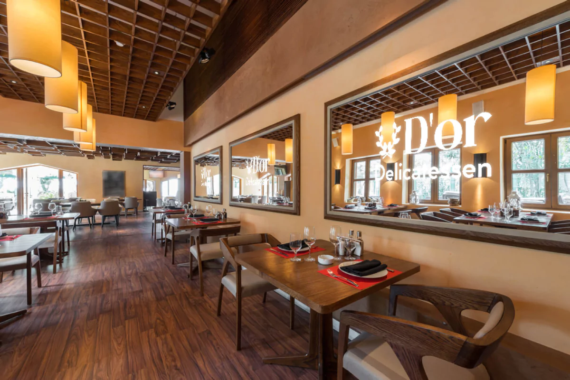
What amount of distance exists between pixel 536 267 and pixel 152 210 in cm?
661

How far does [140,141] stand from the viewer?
257 inches

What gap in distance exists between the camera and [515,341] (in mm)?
1231

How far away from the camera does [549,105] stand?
1133 millimetres

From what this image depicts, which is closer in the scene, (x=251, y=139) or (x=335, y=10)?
(x=335, y=10)

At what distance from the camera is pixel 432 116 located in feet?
5.28

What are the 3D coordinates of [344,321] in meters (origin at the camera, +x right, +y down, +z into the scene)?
(0.30, 0.67, 1.16)

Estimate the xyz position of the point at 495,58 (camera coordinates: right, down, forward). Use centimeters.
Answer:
(123, -77, 133)

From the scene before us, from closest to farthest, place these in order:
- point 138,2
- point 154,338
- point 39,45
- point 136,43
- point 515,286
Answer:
point 515,286 < point 39,45 < point 154,338 < point 138,2 < point 136,43

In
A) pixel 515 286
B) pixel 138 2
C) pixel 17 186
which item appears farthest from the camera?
pixel 17 186

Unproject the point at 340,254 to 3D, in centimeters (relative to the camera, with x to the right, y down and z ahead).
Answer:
(44, 51, 183)

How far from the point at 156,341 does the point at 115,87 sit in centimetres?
538

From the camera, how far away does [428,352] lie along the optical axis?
867mm

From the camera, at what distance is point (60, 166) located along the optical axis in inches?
432

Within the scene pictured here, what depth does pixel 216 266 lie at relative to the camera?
12.9 ft

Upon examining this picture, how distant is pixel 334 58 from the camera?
2172mm

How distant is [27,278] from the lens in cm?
255

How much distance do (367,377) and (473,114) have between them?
1581 mm

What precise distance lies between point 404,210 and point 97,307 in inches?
133

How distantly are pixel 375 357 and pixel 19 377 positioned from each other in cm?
243

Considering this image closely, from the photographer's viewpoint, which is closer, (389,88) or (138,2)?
(389,88)

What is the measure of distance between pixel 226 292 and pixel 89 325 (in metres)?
1.37

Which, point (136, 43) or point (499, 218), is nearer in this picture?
point (499, 218)
